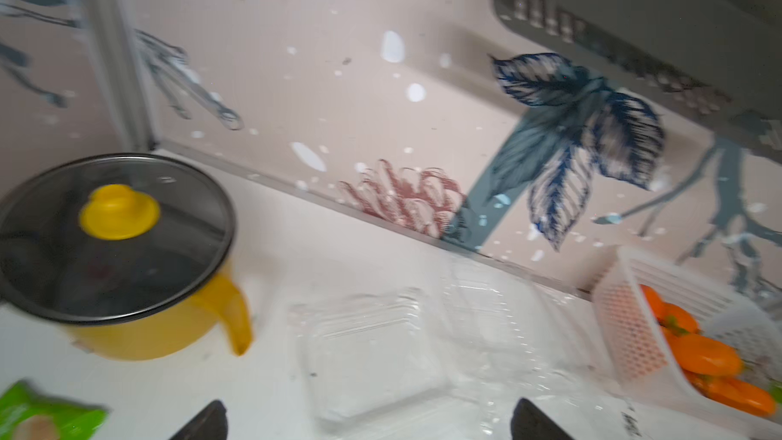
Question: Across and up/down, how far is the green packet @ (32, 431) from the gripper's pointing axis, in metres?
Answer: To center the green packet @ (32, 431) on the tool axis, the gripper moves 0.279m left and 0.147m down.

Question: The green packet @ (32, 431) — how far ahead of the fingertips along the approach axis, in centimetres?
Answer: Around 8.8cm to go.

